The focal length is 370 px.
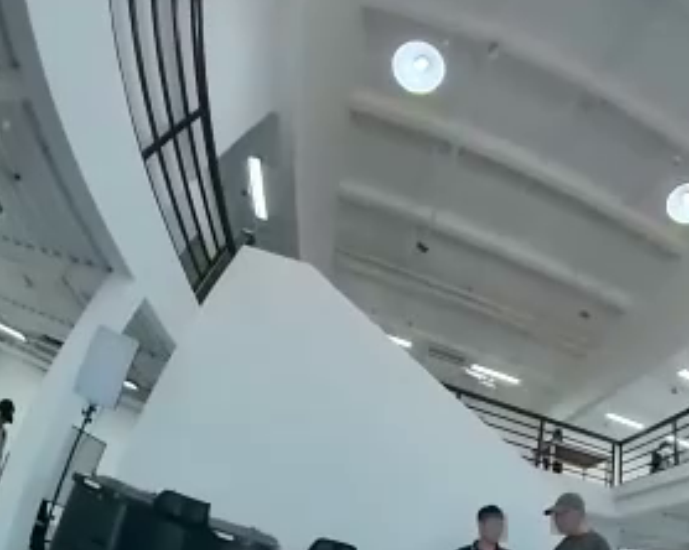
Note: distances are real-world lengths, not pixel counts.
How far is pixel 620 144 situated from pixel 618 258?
1.956 metres

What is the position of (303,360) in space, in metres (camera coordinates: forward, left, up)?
(3.504, 0.387, -0.746)

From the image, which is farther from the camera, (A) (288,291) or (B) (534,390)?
(B) (534,390)

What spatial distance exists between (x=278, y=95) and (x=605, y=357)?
672.5 centimetres

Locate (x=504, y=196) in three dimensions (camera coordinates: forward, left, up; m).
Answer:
(5.534, -2.284, 1.288)

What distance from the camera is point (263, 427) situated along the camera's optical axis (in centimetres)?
309.0

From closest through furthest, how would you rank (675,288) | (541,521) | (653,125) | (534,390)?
(541,521) → (653,125) → (675,288) → (534,390)

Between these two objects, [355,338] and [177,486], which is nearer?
[177,486]

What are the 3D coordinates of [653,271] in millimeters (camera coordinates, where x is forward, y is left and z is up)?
(4881, -4841, 422)

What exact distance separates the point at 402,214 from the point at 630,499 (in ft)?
18.618

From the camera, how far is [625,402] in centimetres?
590.8

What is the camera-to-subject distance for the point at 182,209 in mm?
3772

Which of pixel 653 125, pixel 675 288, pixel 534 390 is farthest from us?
pixel 534 390

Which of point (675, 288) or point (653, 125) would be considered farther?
point (675, 288)

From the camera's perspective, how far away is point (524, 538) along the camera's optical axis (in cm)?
248.0

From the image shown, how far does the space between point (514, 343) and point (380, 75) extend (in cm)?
543.2

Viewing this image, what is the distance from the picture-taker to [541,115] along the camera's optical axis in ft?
14.891

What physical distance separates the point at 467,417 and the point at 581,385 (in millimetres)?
5002

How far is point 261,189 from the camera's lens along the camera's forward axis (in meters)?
6.175

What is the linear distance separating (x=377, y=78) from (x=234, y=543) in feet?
17.771

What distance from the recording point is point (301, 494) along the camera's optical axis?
2.723m

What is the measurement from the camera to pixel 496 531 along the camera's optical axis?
6.082 ft

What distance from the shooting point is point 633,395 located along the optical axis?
5.672m
